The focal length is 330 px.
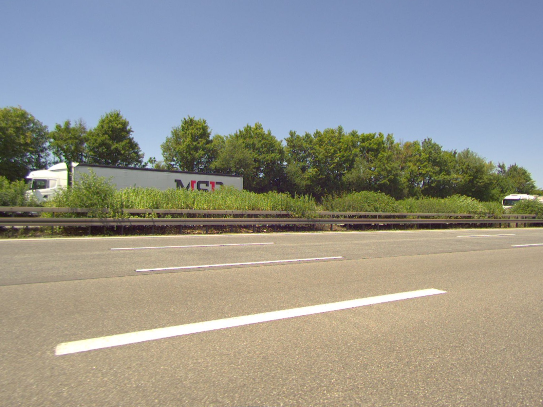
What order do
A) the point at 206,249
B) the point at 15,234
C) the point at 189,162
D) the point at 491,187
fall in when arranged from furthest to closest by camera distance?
the point at 491,187, the point at 189,162, the point at 15,234, the point at 206,249

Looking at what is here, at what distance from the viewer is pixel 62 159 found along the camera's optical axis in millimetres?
33513

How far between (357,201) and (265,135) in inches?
971

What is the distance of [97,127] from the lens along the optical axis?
34373mm

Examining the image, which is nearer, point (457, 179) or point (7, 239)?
point (7, 239)

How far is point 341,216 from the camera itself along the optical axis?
814 inches

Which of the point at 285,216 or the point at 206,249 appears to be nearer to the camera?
the point at 206,249

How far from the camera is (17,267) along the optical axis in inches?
267

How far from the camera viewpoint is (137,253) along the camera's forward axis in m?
9.17

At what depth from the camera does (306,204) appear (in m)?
19.7

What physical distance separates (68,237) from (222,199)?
7.46m

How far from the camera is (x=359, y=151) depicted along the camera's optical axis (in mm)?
58312

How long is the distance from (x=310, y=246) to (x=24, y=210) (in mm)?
12065

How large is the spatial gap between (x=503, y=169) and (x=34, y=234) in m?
90.7

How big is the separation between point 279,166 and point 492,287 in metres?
41.7

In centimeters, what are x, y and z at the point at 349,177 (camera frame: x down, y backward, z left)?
(-393, -5249, -1196)

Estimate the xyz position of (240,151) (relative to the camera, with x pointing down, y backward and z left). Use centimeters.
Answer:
(-596, -4008, 374)

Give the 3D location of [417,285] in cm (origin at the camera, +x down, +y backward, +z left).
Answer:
(151, -651, -278)

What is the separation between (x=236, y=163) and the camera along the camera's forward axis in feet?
132

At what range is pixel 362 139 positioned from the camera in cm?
5927

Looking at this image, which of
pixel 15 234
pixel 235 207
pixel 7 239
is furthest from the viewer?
pixel 235 207

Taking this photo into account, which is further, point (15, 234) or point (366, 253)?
point (15, 234)

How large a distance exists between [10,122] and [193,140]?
17927 millimetres
